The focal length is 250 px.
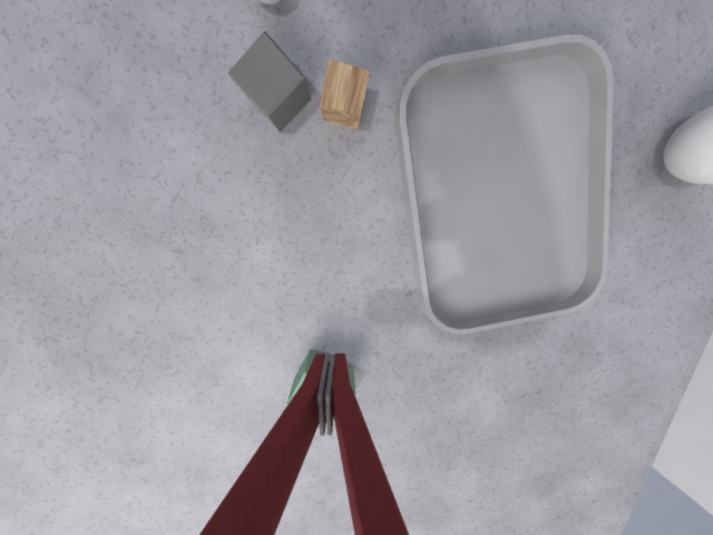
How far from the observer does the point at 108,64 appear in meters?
0.163

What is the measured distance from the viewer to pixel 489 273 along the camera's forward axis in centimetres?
20.5

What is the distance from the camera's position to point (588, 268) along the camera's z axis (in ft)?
0.680

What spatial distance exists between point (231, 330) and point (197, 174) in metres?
0.123

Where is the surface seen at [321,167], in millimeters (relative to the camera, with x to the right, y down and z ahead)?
(-26, -74, 183)

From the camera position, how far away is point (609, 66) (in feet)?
0.548

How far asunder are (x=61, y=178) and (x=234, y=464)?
26.9cm

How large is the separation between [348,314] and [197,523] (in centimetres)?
25.9

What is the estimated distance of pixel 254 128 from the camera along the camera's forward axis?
0.575 feet

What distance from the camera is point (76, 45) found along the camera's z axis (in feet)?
0.523

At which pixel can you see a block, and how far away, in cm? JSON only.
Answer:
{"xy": [271, 81], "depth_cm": 14.3}

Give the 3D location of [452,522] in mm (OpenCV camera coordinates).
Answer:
(102, 269, 261)

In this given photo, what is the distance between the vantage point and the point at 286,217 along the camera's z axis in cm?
18.9

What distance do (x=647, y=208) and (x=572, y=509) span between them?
0.318 metres

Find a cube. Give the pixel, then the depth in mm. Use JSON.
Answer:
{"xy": [343, 94], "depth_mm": 152}

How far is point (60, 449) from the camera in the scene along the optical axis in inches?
8.52

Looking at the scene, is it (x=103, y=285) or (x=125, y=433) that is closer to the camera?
(x=103, y=285)

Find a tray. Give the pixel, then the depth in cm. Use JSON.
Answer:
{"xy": [508, 181], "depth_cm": 19.1}
